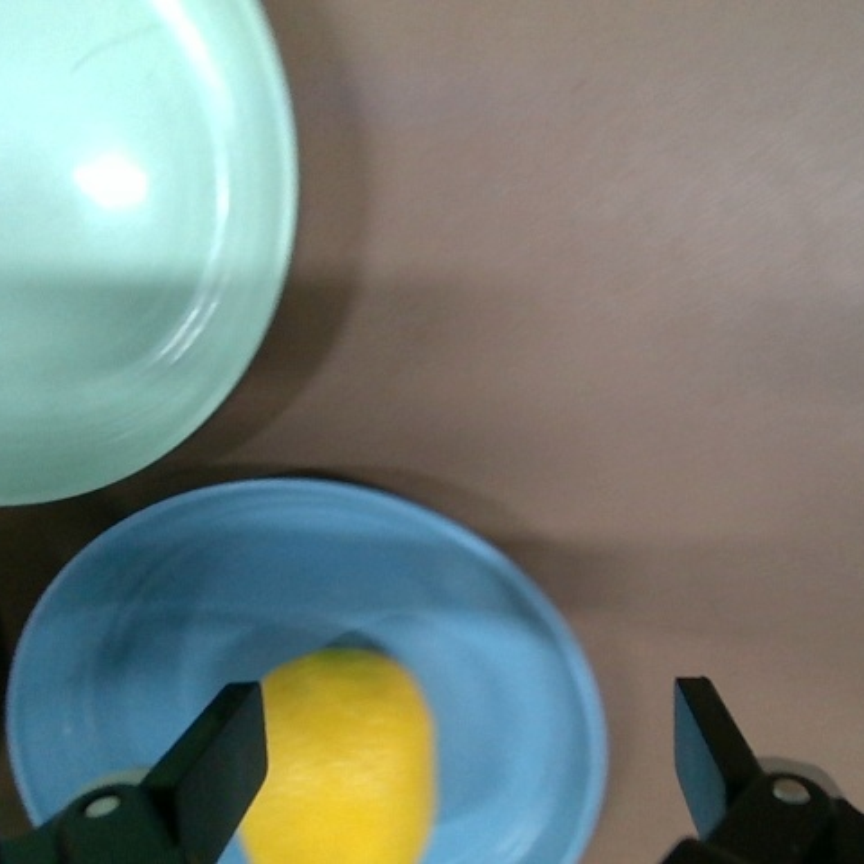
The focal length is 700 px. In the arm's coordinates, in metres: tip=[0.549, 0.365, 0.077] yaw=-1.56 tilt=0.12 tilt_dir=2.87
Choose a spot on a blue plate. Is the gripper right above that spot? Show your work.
Blue plate: pixel (477, 594)
Going straight down, the gripper lands at: (489, 571)
Error right in the image ≈ -0.004 m
Error up in the image ≈ -0.009 m
Image right, in the arm's axes = (cos(yaw), sin(yaw)) = (cos(-1.56), sin(-1.56)) = (0.011, -1.000)
Image up, in the arm's axes = (-sin(yaw), cos(yaw)) = (1.000, 0.011)
Move = error right · image right + error up · image up = -0.004 · (0.011, -1.000) + (-0.009) · (1.000, 0.011) = (-0.009, 0.004) m
New position = tip + move = (0.549, 0.365) + (-0.009, 0.004) = (0.540, 0.369) m
Distance to move = √((-0.009)² + 0.004²) = 0.010 m
Lined up (within 0.02 m)? 0.010 < 0.02, so yes
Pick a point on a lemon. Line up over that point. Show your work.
Lemon: pixel (342, 756)
Going straight down, the gripper lands at: (489, 571)
Error right in the image ≈ -0.040 m
Error up in the image ≈ -0.040 m
Image right, in the arm's axes = (cos(yaw), sin(yaw)) = (cos(-1.56), sin(-1.56)) = (0.011, -1.000)
Image up, in the arm's axes = (-sin(yaw), cos(yaw)) = (1.000, 0.011)
Move = error right · image right + error up · image up = -0.040 · (0.011, -1.000) + (-0.040) · (1.000, 0.011) = (-0.040, 0.040) m
New position = tip + move = (0.549, 0.365) + (-0.040, 0.040) = (0.509, 0.405) m
Distance to move = √((-0.040)² + 0.040²) = 0.057 m
Lined up already (within 0.02 m)? 0.057 ≥ 0.02, so no
